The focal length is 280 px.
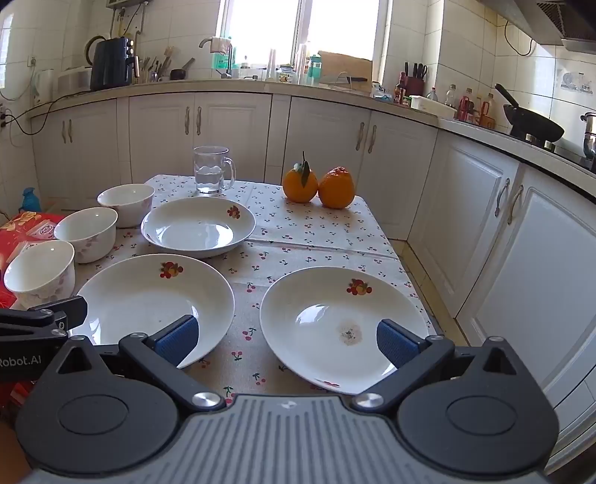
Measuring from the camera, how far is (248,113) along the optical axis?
45.14 inches

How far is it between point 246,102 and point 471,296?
1257 millimetres

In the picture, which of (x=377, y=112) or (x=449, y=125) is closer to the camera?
(x=449, y=125)

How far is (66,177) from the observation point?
4.127 ft

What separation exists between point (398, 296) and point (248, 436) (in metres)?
0.304

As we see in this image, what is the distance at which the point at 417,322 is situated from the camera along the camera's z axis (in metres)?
0.278

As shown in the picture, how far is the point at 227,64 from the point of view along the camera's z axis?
1324mm

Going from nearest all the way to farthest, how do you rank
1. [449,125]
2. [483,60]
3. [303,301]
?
[303,301] < [449,125] < [483,60]

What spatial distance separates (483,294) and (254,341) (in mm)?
917

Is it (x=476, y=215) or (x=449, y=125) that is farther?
(x=449, y=125)

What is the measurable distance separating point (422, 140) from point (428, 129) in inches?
2.63

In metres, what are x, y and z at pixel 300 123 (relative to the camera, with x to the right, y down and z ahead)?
(0.049, -0.608, 1.176)

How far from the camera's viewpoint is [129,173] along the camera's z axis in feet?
4.203

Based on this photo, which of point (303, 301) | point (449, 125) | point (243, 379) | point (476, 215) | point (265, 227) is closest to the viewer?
point (243, 379)

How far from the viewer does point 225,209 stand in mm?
476

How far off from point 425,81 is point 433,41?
0.951ft

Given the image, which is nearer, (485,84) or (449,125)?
(449,125)

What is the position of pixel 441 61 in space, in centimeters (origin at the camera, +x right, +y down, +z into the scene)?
(88.0, -112.4, 112.2)

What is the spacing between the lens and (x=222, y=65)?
134.8 centimetres

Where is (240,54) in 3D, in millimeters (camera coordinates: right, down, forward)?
(-309, -1285, 1409)

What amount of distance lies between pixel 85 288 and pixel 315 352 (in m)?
0.260

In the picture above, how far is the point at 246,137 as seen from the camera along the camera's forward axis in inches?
47.73

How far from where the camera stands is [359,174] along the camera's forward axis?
1304mm
